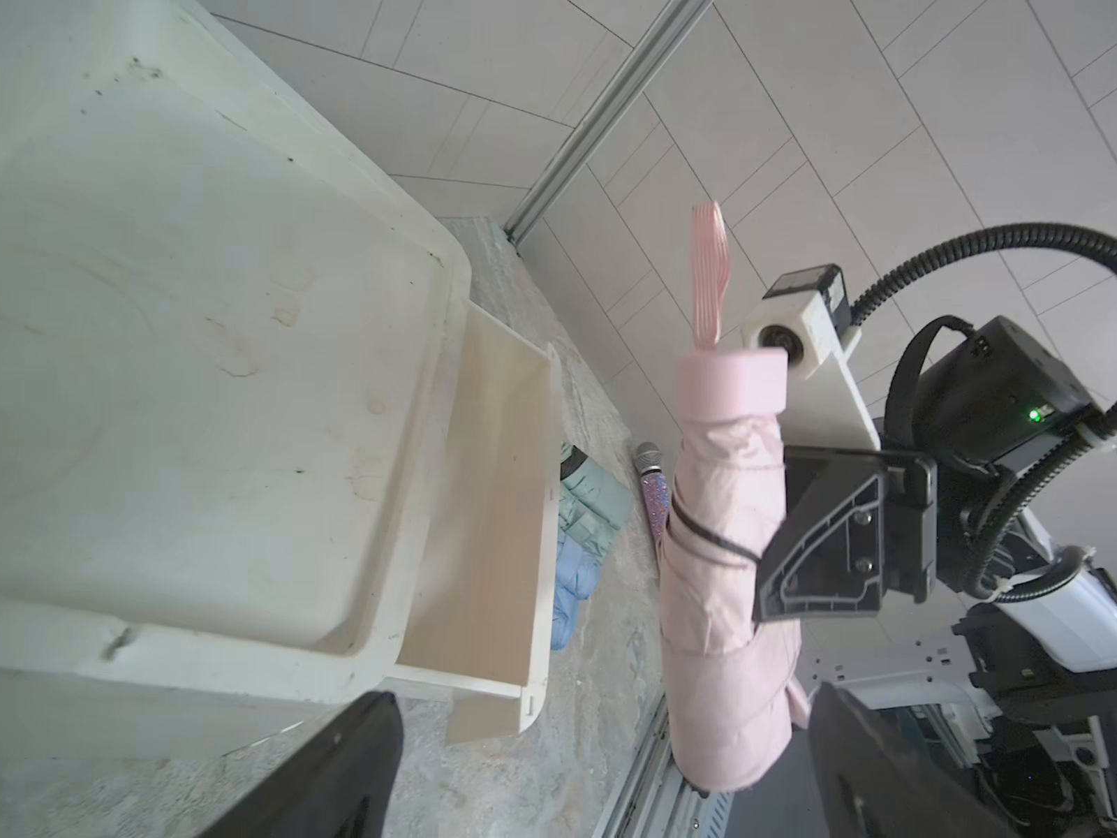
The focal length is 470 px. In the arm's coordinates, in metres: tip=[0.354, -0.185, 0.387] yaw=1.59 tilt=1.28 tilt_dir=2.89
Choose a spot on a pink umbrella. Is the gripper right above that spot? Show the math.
Pink umbrella: pixel (718, 623)
Going straight down, the gripper lands at: (360, 779)
Gap right in the image ≈ 0.073 m
Gap up in the image ≈ 0.039 m
Image right, in the arm's axes = (cos(yaw), sin(yaw)) = (cos(1.59), sin(1.59)) = (-0.019, 1.000)
Image up, in the arm's axes = (-sin(yaw), cos(yaw)) = (-1.000, -0.019)
Move = gap right × image right + gap up × image up = 0.073 × (-0.019, 1.000) + 0.039 × (-1.000, -0.019) = (-0.040, 0.072) m
Target = tip + move = (0.354, -0.185) + (-0.040, 0.072) = (0.314, -0.113) m
Distance to move = √((-0.040)² + 0.072²) = 0.082 m
Lined up (within 0.02 m)? 0.082 ≥ 0.02, so no
